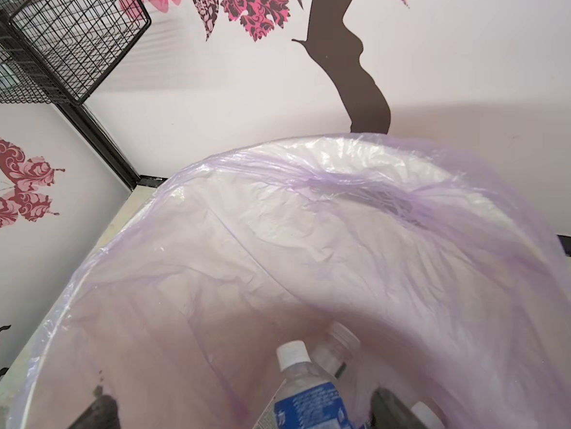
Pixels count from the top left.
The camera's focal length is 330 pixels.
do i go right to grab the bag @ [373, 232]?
yes
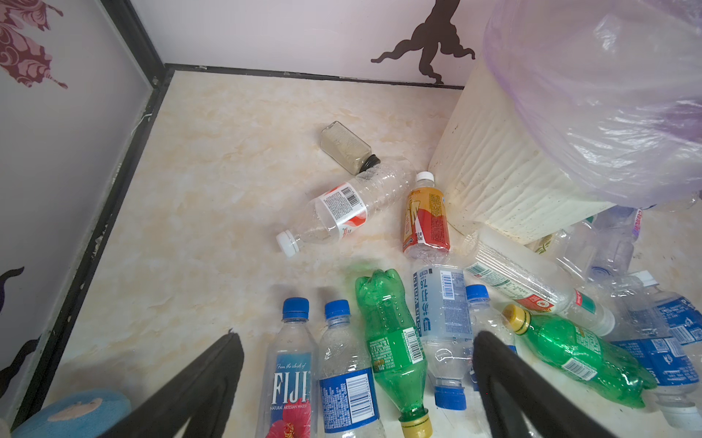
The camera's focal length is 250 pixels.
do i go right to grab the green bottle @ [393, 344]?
yes
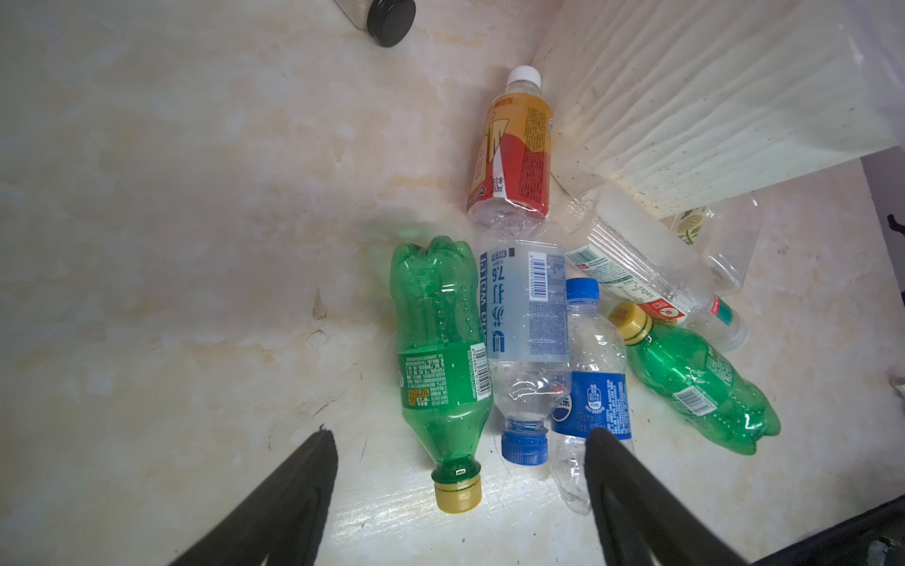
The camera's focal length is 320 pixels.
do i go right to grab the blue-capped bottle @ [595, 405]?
yes
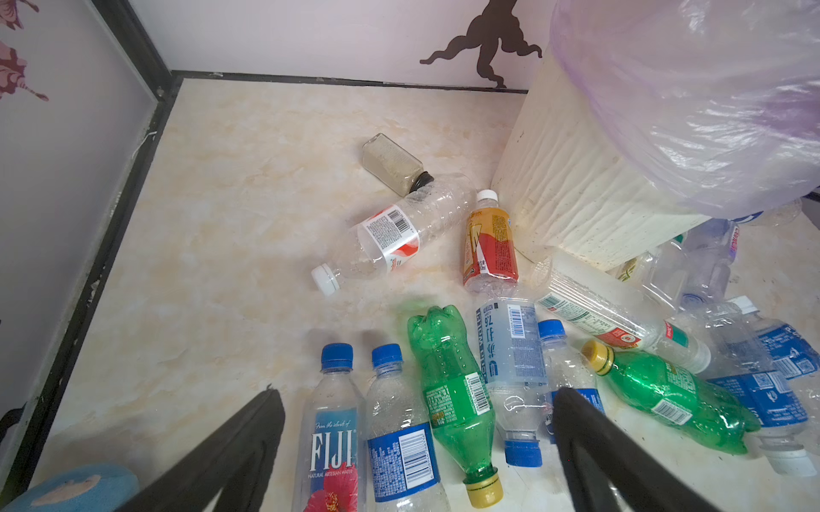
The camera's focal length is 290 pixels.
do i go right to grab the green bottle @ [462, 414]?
yes
